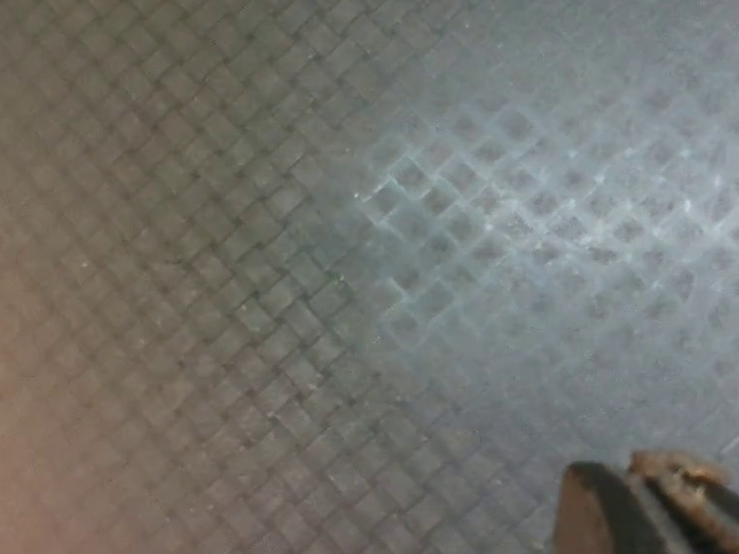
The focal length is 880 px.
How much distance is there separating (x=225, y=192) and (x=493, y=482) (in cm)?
11.9

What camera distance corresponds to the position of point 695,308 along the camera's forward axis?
24.9cm

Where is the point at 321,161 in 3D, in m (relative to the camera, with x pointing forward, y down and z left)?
(0.274, -0.036, 0.015)

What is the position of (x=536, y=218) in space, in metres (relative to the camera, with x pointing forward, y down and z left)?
(0.260, -0.017, -0.048)

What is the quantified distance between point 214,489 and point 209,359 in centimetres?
3.9

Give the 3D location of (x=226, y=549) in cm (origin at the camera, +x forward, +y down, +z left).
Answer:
(26.0, 8.1, 4.2)

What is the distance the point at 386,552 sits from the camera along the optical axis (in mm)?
252

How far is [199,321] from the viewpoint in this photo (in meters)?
0.272

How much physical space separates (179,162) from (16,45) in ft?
0.248

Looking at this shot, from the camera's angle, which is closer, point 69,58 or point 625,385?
point 625,385

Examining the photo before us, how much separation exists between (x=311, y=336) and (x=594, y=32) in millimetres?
121

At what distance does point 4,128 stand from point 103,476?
122 mm

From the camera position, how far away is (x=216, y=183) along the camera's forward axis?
278 mm

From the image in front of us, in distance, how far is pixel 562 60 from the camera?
0.267 m

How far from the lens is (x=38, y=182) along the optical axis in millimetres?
289

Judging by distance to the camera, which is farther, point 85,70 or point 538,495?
point 85,70

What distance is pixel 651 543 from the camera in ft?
0.302

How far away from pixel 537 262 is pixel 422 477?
2.74 inches

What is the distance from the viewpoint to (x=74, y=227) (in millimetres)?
284

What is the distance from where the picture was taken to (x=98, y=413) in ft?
0.895
